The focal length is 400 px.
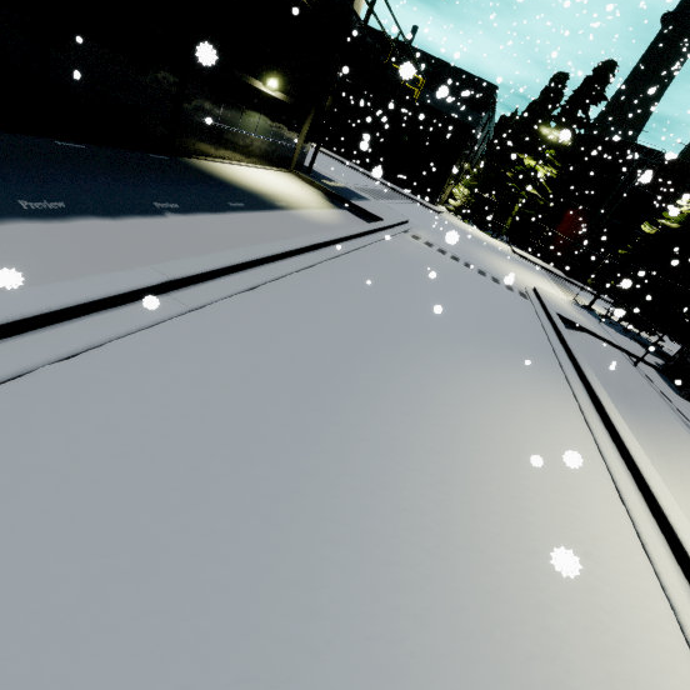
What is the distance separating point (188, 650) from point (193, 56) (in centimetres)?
1244

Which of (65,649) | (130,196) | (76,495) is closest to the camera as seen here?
(65,649)

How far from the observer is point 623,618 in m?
3.97

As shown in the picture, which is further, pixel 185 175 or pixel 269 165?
pixel 269 165

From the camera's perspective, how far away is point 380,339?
7.13 meters

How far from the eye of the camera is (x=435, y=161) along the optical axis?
38432 mm

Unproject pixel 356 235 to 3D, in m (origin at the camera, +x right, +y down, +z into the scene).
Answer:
(0.37, -3.49, 12.75)

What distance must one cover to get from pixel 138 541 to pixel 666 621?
5.22 metres

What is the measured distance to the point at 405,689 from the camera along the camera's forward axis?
2581 mm

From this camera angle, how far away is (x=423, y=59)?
35.8 metres

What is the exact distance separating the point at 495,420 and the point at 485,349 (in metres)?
3.18

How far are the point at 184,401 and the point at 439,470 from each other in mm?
2919

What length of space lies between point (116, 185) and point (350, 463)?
697 centimetres

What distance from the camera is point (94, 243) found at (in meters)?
5.99

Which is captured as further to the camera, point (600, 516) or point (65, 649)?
point (600, 516)

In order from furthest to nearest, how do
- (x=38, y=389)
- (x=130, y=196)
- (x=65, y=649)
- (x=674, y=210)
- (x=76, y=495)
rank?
(x=130, y=196) > (x=674, y=210) > (x=38, y=389) > (x=76, y=495) > (x=65, y=649)

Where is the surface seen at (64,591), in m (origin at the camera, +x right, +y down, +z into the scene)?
(-1.57, 1.38, 2.22)

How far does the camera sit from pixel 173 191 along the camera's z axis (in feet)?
28.4

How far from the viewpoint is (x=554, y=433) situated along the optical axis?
6986 millimetres

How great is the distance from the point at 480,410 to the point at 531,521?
6.85 feet

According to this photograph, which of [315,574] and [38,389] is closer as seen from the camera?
[315,574]

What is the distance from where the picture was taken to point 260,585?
273 cm

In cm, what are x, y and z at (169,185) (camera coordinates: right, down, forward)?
(-394, -357, 890)
